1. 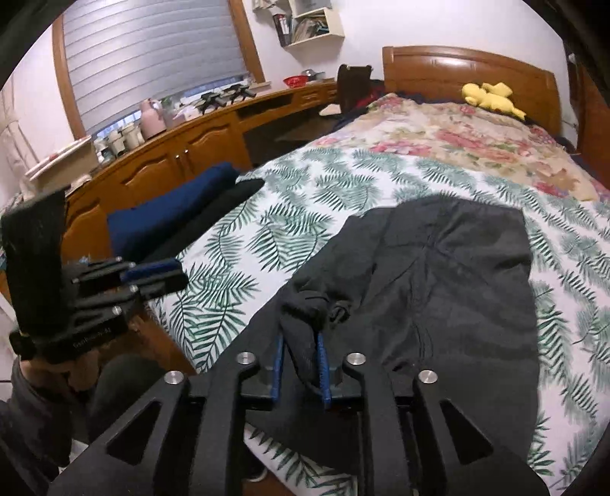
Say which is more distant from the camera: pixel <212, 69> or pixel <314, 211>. pixel <212, 69>
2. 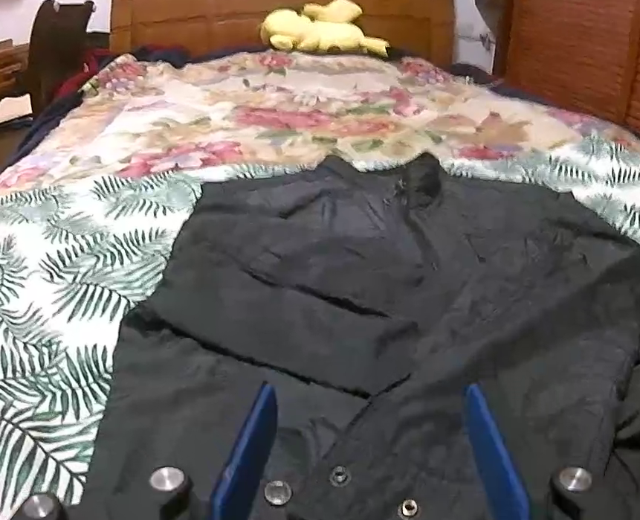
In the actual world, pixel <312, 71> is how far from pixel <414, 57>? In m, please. 0.51 meters
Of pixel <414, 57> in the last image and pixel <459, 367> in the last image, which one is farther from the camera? pixel <414, 57> in the last image
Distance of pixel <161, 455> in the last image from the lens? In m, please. 0.22 meters
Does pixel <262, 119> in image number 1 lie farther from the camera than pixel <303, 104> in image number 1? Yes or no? no
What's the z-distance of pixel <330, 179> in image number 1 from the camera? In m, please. 0.57 meters
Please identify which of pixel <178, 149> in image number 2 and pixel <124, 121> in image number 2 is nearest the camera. pixel <178, 149> in image number 2
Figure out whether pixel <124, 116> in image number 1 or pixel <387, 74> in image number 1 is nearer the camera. pixel <124, 116> in image number 1
